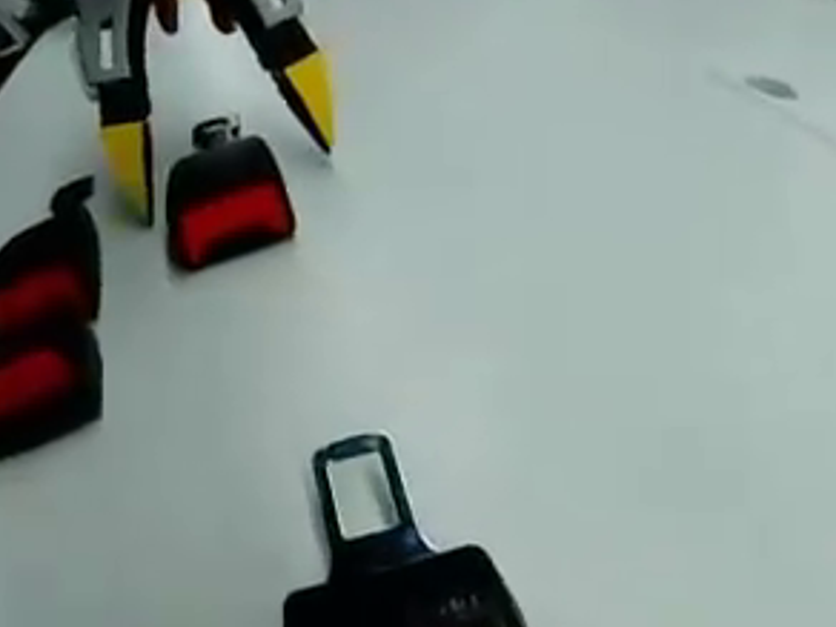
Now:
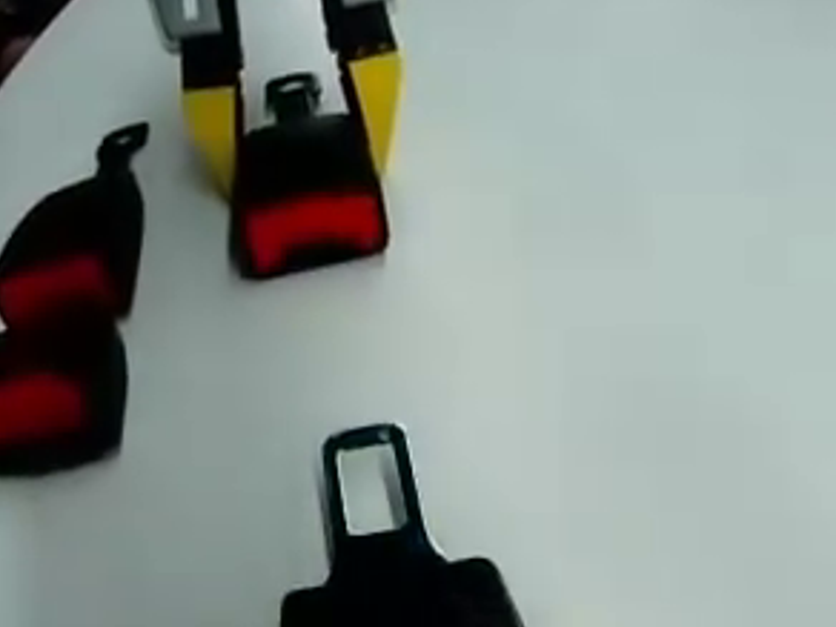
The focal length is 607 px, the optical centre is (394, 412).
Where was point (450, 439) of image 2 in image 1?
[369, 358]
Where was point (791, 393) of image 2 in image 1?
[659, 286]
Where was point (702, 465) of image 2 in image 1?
[584, 346]
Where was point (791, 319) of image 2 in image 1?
[654, 234]
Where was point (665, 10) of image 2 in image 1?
[537, 20]
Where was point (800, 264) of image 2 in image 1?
[660, 194]
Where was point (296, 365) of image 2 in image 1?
[239, 328]
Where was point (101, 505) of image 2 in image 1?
[88, 458]
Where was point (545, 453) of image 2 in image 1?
[448, 356]
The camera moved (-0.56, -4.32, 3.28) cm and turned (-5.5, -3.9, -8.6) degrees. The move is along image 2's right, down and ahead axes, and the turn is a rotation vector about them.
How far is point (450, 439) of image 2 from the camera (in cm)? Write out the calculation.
Match in image 1: (369, 358)
Lens distortion: small
With the camera's turn undone = (369, 358) rotated by (5.5, 3.9, 8.6) degrees = (423, 299)
Shift in y = 299 - 439 = -140 px
Pixels from centre = 299 - 412 = -113 px
Depth = (focal length * move down - pixels from centre * move ahead) / shift = (607 * (-4.32) - (-113) * 3.28) / (-140) = (-2622.24 - (-370.64)) / (-140) = -2251.6 / (-140) = 16.1 cm
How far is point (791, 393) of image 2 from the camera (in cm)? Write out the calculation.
Match in image 1: (659, 286)
Lens distortion: too large to triangulate
Estimated depth ≈ 16.0 cm
